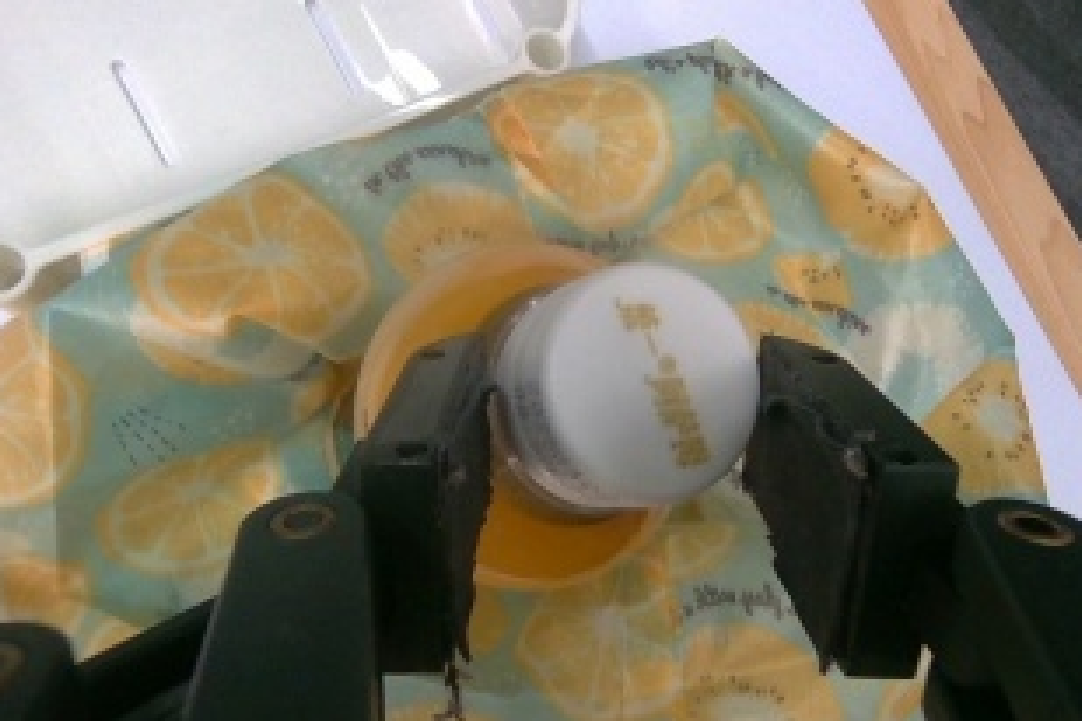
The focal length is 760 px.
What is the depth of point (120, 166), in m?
0.227
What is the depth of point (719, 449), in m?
0.091
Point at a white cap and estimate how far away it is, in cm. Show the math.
Location: (625, 365)
Edge pixels: (609, 271), (648, 506)
Span in pixels = √((648 - 609)² + (506 - 271)²) = 238 px
Real span ≈ 2.8 cm
Depth = focal length · real span / span in pixels = 760 · 2.8 / 238 = 8.9 cm
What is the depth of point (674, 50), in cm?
21.9
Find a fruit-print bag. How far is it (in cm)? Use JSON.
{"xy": [152, 407], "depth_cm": 17.9}
